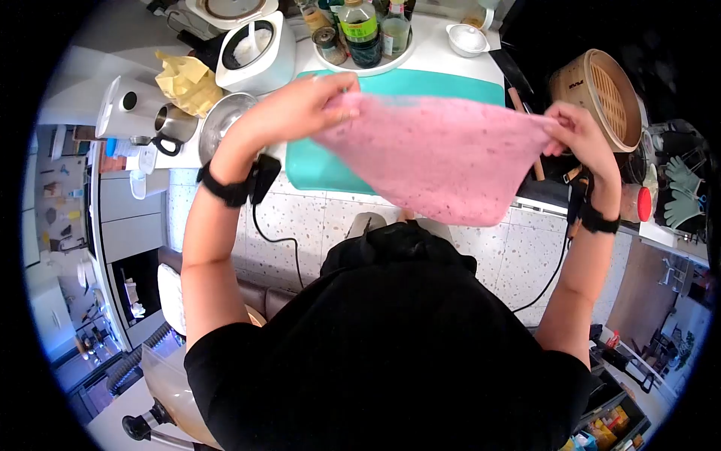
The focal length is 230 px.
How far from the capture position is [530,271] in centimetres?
142.9

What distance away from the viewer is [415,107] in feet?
0.89

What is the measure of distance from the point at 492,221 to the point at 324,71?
1.979 feet

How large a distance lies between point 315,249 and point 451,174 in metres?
1.24

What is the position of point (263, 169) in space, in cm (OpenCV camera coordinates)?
(-13.8, -6.9, 26.0)

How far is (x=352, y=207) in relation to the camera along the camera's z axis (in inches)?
55.83

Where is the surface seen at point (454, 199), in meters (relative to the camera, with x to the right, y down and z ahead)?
(0.164, -0.053, 0.446)

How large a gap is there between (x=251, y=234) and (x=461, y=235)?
1.46 metres

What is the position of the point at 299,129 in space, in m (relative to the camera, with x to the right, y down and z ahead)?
(-0.073, -0.093, 0.203)

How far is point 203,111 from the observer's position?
0.54 meters

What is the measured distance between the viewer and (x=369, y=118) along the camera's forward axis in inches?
10.66

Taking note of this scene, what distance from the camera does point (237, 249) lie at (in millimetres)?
1561

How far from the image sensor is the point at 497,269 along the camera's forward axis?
1424 millimetres

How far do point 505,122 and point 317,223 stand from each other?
4.313 ft

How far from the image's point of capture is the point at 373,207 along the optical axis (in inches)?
55.51

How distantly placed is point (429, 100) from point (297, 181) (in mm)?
461

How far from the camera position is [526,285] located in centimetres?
143.4
